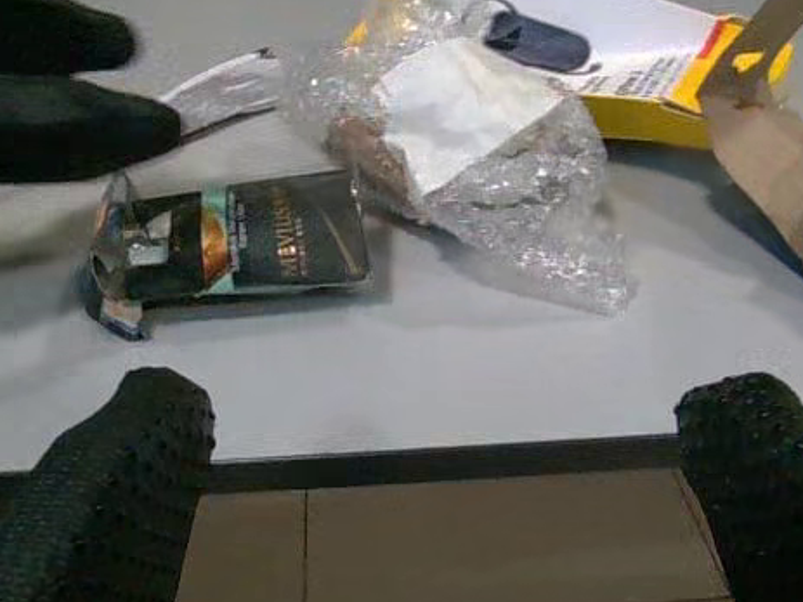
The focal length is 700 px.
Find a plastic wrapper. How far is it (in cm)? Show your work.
Pixel: (489, 157)
Opposite edges: (362, 27), (625, 307)
Apparent span = sqrt((625 - 362)^2 + (307 - 27)^2) = 384 px
Real span: about 14.1 cm
Depth = focal length * real span / apparent span = 700 * 14.1 / 384 = 25.7 cm
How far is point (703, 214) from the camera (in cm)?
28.1
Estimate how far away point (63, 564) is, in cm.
6.1
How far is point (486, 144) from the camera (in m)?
0.238
